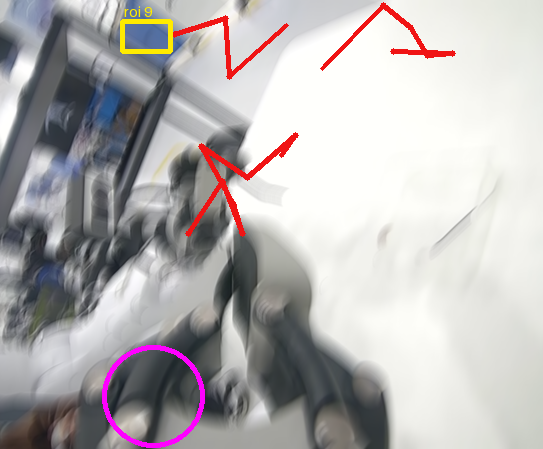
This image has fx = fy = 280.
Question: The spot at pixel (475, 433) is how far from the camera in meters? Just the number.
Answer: 0.22

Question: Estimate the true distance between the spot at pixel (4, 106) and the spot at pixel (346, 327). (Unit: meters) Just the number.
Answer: 5.09

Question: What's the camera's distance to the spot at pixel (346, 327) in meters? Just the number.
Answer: 0.33

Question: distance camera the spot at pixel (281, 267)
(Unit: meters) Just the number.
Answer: 0.09

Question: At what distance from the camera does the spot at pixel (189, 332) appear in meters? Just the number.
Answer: 0.08

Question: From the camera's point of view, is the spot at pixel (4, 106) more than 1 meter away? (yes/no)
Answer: yes

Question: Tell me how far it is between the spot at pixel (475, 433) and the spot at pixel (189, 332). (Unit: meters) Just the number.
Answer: 0.27

